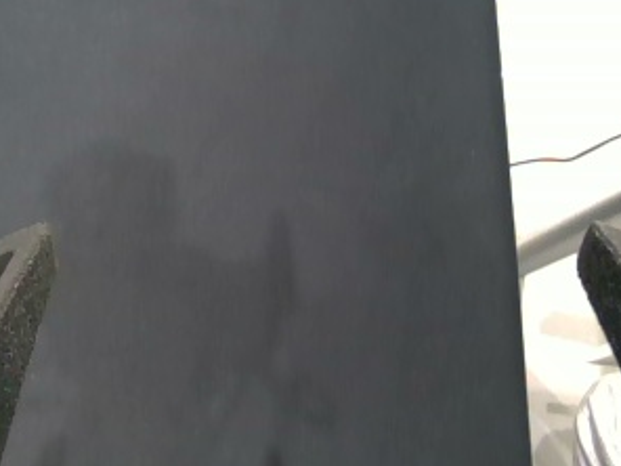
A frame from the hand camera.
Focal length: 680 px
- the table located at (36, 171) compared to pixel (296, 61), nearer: the table located at (36, 171)
